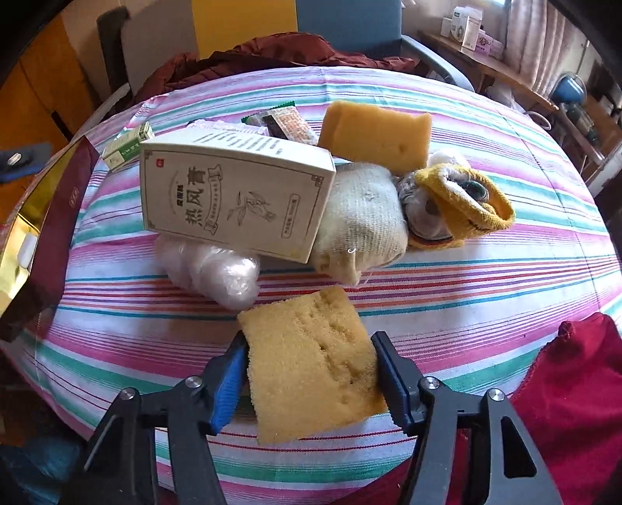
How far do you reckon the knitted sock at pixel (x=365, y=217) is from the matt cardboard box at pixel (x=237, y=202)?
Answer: Around 66 mm
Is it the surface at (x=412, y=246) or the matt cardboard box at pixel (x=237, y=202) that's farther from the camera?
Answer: The surface at (x=412, y=246)
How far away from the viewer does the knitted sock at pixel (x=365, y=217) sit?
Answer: Around 121 mm
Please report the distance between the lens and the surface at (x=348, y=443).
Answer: Around 116 mm
